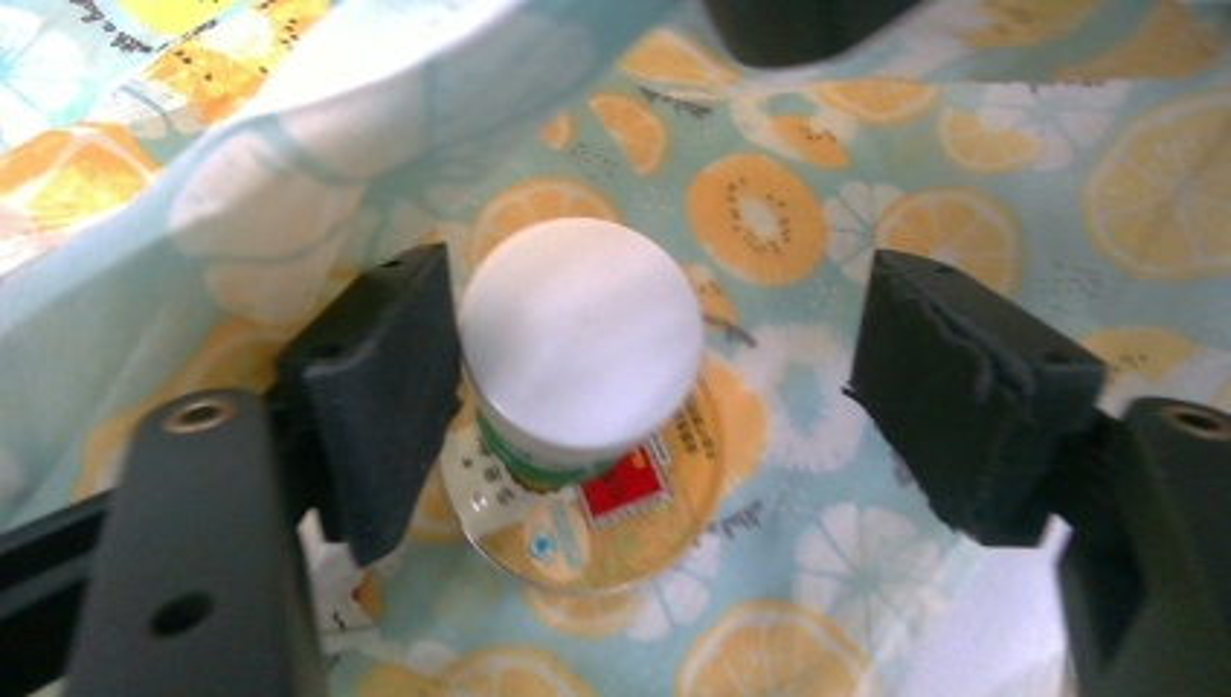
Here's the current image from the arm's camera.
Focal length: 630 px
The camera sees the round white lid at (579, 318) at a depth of 4 inches.
